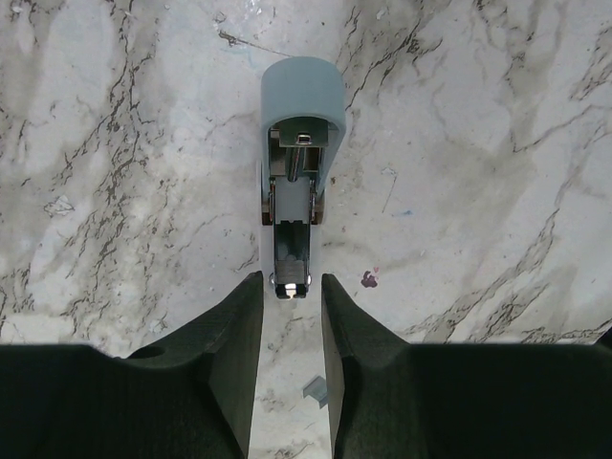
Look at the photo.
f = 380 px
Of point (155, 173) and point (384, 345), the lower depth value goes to point (384, 345).
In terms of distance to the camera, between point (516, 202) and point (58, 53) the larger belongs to point (516, 202).
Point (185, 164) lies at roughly 6.1 inches from the camera.
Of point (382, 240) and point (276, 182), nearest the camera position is point (276, 182).
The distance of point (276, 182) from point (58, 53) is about 3.7 inches.
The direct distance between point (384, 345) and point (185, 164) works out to 4.6 inches.
